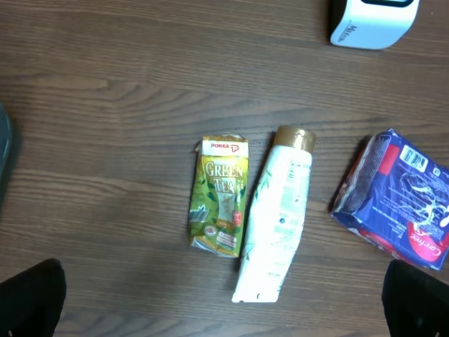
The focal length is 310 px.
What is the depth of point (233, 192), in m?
0.333
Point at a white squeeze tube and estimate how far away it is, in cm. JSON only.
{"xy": [279, 200], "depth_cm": 35.1}
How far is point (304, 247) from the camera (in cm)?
38.8
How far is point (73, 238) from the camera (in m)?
0.363
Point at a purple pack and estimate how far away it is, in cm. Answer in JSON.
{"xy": [403, 196], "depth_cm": 34.3}
